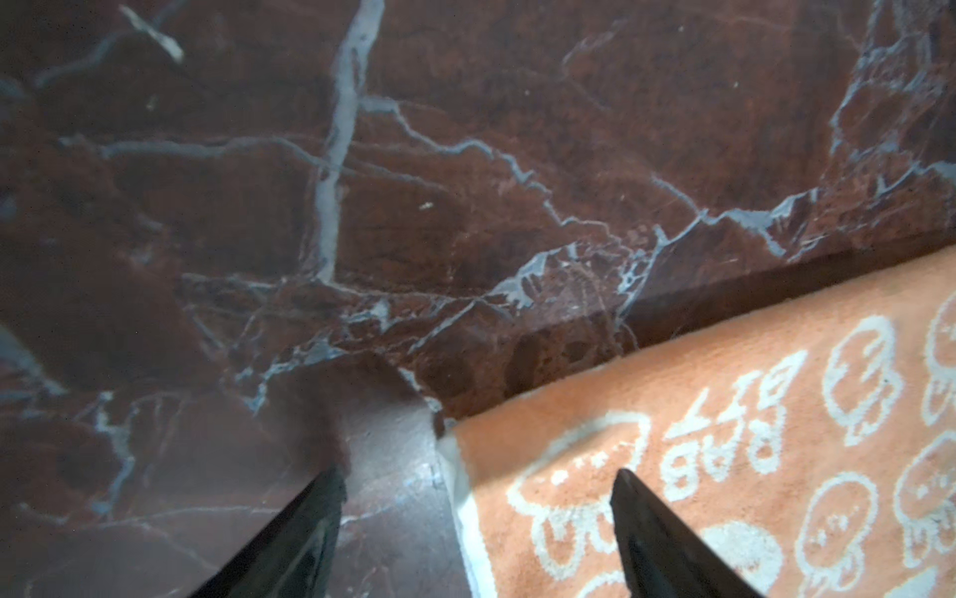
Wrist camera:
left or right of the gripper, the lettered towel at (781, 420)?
right
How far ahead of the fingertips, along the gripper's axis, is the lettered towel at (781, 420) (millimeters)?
28 mm
